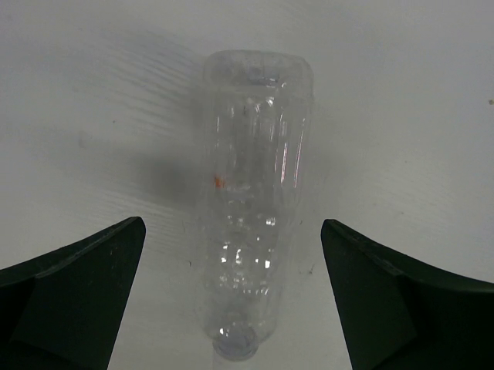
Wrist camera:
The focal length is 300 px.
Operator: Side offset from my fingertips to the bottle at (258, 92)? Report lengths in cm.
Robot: Approximately 1.5 cm to the right.
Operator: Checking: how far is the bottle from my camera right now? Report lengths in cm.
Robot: Estimated at 20.6 cm.
